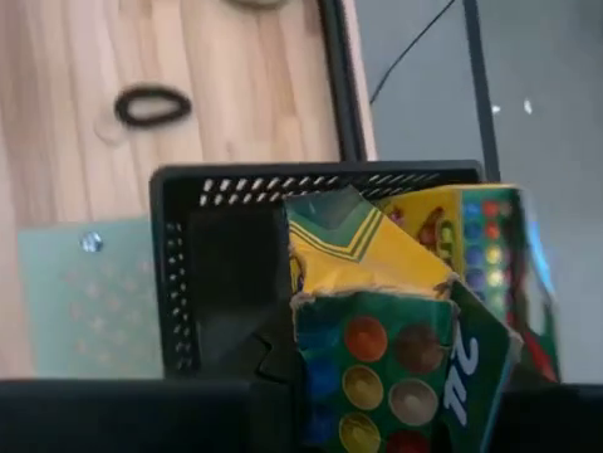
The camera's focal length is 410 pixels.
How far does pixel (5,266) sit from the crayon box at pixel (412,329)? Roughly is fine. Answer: 338 mm
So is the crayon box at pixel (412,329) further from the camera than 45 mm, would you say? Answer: yes
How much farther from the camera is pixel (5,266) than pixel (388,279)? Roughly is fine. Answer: 233 mm
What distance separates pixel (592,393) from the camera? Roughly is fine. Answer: 34 mm
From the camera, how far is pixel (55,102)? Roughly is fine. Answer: 323 mm
